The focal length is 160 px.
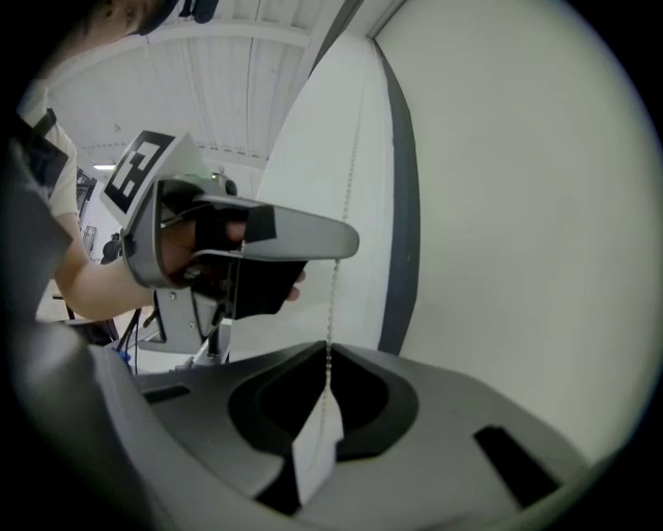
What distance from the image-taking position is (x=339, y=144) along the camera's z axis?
0.749 feet

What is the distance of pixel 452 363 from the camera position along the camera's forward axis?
0.520 feet

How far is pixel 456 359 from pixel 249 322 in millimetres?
271

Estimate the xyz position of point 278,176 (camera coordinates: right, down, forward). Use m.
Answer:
(-0.071, -0.115, 0.184)

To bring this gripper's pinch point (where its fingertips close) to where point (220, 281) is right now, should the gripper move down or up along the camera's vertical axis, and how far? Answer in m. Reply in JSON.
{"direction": "up", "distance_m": 0.038}

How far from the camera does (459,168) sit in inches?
7.24

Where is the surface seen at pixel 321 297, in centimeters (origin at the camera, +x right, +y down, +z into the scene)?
(-1.4, 4.6, 20.6)

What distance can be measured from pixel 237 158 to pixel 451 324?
286.5 cm

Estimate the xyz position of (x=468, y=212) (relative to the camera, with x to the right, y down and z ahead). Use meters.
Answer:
(0.192, -0.072, 0.171)

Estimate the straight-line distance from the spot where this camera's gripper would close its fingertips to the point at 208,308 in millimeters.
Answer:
80

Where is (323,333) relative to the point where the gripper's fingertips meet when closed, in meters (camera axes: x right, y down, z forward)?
(-0.004, 0.044, 0.098)

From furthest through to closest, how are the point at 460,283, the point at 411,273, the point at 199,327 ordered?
the point at 411,273 > the point at 460,283 > the point at 199,327

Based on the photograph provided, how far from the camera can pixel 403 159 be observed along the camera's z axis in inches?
10.27

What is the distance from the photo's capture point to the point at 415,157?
0.892 feet

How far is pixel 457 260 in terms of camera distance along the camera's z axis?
0.609 ft

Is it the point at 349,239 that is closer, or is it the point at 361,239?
the point at 349,239

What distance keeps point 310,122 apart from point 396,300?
0.327 m

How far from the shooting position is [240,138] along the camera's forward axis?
1.552 m

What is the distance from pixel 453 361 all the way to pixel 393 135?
45.7cm

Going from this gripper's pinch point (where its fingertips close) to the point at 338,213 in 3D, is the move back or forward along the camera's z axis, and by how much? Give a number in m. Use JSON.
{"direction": "forward", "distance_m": 0.115}

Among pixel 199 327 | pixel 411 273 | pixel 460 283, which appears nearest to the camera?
pixel 199 327

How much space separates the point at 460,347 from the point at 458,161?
11.16 inches

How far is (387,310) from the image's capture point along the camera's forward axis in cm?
24.5

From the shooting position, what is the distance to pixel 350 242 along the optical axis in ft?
0.352

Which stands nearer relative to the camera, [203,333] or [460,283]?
[203,333]

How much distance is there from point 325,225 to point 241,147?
2.638 meters

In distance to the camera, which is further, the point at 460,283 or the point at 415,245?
the point at 415,245
